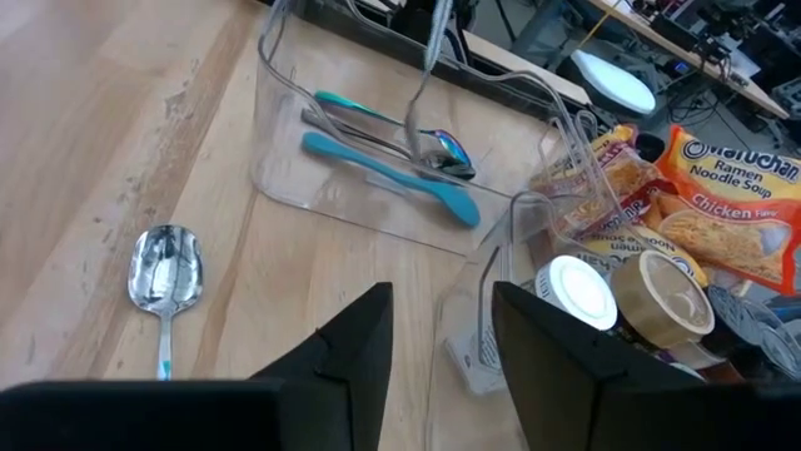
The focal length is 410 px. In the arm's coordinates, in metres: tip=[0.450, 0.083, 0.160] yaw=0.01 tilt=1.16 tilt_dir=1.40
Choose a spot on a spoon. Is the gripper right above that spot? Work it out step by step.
Spoon: at (165, 274)
Where the gripper would land: (309, 450)
Error right in the image ≈ -0.098 m
Error up in the image ≈ 0.071 m
Image right, in the arm's axes = (cos(yaw), sin(yaw)) = (cos(0.01), sin(0.01)) = (1.000, 0.010)
Image up, in the arm's axes = (-sin(yaw), cos(yaw)) = (-0.010, 1.000)
Move = error right · image right + error up · image up = -0.098 · (1.000, 0.010) + 0.071 · (-0.010, 1.000) = (-0.099, 0.070) m
Goal = tip + move = (0.450, 0.083) + (-0.099, 0.070) = (0.351, 0.153) m
Length of the move = √((-0.099)² + 0.070²) = 0.121 m
Lined up (within 0.02 m)? 0.121 ≥ 0.02, so no
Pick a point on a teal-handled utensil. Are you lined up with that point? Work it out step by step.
Teal-handled utensil: at (466, 206)
Where the gripper would land: (309, 450)
Error right in the image ≈ 0.104 m
Error up in the image ≈ 0.206 m
Image right, in the arm's axes = (cos(yaw), sin(yaw)) = (cos(0.01), sin(0.01)) = (1.000, 0.010)
Image up, in the arm's axes = (-sin(yaw), cos(yaw)) = (-0.010, 1.000)
Move = error right · image right + error up · image up = 0.104 · (1.000, 0.010) + 0.206 · (-0.010, 1.000) = (0.102, 0.207) m
Goal = tip + move = (0.450, 0.083) + (0.102, 0.207) = (0.552, 0.290) m
Length of the move = √(0.102² + 0.207²) = 0.231 m
Lined up (within 0.02 m)? 0.231 ≥ 0.02, so no
